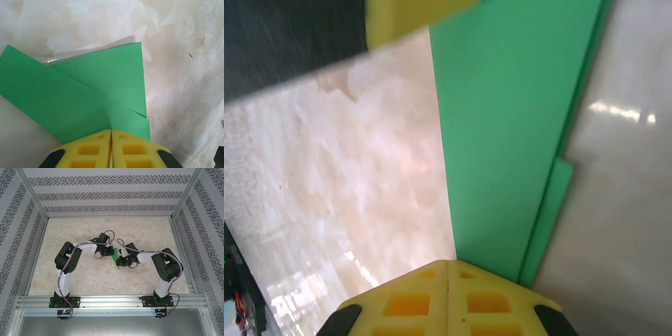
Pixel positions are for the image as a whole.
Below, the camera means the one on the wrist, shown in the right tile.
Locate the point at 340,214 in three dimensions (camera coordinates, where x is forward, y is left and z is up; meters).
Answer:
(0.145, 0.057, -0.023)

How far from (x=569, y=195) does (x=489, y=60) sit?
0.038 metres

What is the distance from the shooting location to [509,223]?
7.4cm

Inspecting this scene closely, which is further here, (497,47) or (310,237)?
(310,237)

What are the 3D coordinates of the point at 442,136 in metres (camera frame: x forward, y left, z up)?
(0.087, 0.002, 0.011)

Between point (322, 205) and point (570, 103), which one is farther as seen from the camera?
point (322, 205)

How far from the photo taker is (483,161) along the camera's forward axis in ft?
0.249

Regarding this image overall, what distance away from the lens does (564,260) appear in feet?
0.223

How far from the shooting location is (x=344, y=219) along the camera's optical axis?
0.143 m

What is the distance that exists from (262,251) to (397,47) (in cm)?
28.3

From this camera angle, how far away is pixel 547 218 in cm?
6.7

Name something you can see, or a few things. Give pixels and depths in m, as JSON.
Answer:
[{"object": "green paper sheet", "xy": [504, 127], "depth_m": 0.069}]

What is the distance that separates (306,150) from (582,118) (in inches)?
6.04

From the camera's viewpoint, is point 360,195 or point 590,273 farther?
point 360,195

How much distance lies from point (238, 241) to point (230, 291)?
2.60 inches

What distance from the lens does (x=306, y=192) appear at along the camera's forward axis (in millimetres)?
173

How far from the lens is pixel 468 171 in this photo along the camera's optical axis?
80 millimetres

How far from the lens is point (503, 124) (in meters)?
0.069
